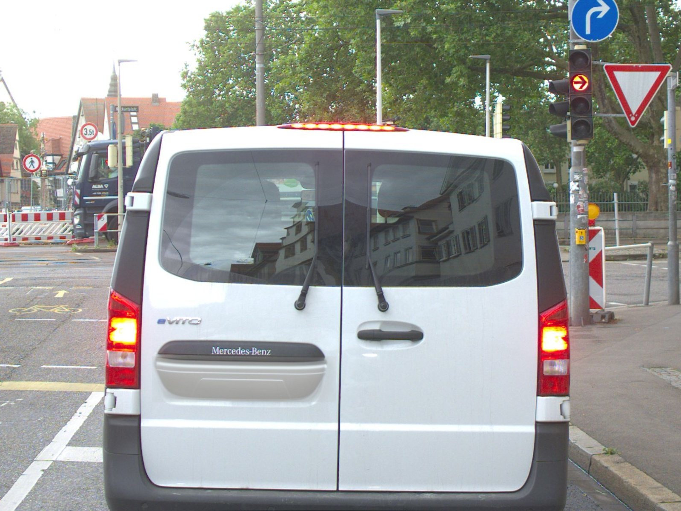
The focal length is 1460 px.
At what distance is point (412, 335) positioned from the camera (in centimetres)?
545

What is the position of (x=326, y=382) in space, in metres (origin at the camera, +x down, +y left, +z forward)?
(0.47, 0.05, 5.43)

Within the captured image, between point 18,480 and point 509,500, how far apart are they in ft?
12.1

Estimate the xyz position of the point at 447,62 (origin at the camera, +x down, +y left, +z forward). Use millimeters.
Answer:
(-6567, -3667, 49981)

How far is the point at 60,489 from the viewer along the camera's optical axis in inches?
319

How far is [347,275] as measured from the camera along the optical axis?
213 inches

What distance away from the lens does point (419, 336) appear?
17.9 ft

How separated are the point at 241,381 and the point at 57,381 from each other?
23.7 feet

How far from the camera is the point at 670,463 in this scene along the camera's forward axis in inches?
338

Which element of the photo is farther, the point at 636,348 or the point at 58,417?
the point at 636,348

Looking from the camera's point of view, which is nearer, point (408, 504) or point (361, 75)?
point (408, 504)

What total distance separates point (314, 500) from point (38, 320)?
13.2 meters

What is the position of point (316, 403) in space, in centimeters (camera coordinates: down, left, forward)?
(55, 9, 545)

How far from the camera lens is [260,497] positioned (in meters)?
5.47

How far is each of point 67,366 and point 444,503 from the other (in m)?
8.46

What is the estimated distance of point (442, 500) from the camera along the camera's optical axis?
5.49m

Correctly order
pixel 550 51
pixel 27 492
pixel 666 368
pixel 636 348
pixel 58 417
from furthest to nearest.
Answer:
pixel 550 51 → pixel 636 348 → pixel 666 368 → pixel 58 417 → pixel 27 492

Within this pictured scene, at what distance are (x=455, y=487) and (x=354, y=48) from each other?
4374 centimetres

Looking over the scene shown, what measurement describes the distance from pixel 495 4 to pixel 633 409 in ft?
108

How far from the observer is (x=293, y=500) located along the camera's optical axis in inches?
215

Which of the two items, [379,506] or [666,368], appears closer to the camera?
[379,506]

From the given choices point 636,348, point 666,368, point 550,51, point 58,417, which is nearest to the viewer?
point 58,417

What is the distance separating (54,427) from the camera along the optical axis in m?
10.1
